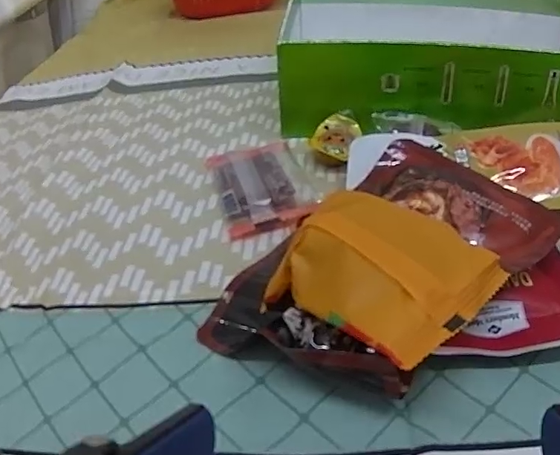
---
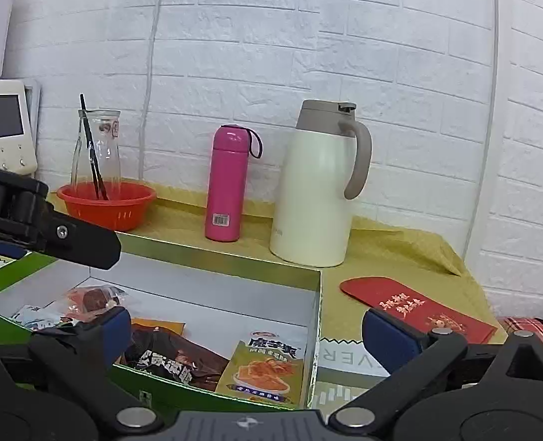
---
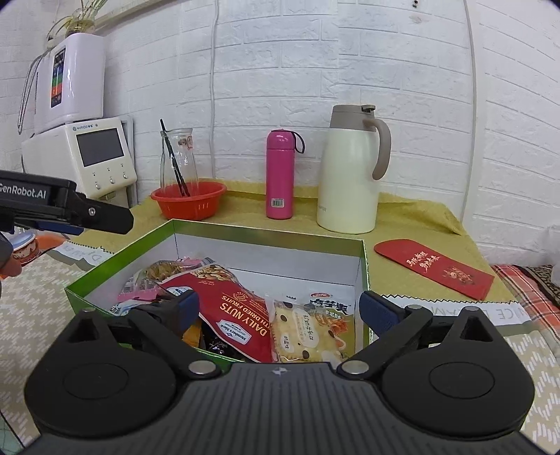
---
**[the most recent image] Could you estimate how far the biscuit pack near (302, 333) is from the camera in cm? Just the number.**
20.5

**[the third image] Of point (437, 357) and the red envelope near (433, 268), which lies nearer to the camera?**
point (437, 357)

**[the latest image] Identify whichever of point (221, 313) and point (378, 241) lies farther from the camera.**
point (378, 241)

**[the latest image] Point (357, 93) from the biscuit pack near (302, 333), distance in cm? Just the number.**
53.9

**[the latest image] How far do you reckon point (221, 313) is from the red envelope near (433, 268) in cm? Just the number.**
34.5

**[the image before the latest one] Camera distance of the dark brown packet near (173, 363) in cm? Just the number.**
26.5

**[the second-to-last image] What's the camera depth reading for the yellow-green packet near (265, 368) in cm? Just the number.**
29.6

